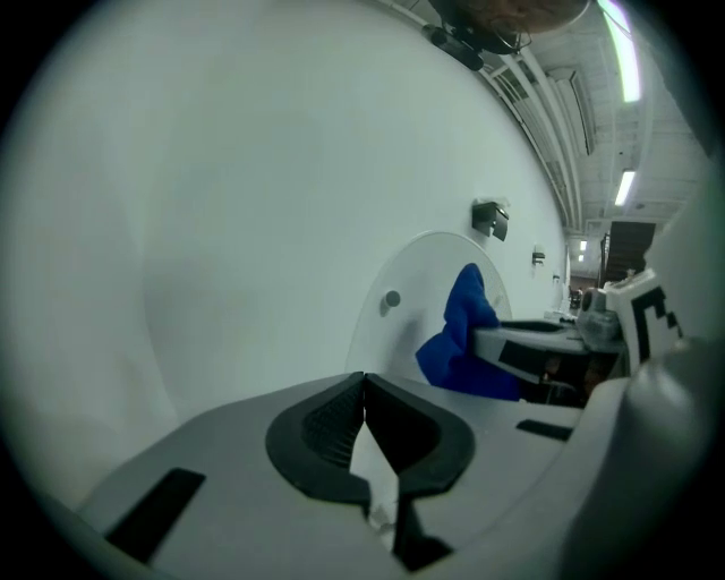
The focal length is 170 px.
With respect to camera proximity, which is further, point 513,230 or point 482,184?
point 513,230

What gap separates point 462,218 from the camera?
609 millimetres

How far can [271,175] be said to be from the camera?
12.65 inches

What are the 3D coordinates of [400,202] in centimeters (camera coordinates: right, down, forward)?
(11.4, -26.6, 47.6)

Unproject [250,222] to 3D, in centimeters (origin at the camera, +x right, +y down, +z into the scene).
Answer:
(-24.5, -14.9, 32.2)

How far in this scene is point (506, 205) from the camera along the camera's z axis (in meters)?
0.543

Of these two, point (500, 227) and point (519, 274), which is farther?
point (519, 274)

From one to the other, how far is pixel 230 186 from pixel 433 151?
2.186 ft

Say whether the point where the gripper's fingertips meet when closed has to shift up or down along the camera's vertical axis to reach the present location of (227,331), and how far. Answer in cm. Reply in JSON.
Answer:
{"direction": "down", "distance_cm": 4.2}

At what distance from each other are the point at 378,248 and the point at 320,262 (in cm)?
16.9

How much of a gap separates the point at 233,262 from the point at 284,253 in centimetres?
11.6

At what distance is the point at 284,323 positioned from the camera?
0.385 metres

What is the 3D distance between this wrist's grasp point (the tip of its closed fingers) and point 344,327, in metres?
0.352

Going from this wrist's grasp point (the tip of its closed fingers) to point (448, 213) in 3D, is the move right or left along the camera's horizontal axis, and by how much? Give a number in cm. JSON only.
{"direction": "right", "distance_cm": 31.2}

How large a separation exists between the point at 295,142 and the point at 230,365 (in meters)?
0.572

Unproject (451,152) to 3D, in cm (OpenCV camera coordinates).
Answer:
(37.1, -57.7, 55.1)

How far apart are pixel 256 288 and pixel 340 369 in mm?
311

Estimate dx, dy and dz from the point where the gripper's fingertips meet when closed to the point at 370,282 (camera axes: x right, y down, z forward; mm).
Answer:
(15, -74, 360)

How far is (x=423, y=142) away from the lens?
485 millimetres

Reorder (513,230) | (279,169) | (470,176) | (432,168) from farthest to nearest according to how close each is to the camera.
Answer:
1. (513,230)
2. (470,176)
3. (432,168)
4. (279,169)

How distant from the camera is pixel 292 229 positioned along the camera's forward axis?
1.195 ft

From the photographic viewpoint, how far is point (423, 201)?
20.17 inches

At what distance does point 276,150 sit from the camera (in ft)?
1.029

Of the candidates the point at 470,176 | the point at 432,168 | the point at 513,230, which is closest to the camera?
the point at 432,168

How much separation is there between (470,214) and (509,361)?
756 millimetres

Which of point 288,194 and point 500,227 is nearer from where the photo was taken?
point 288,194

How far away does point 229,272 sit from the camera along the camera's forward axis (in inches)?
12.49
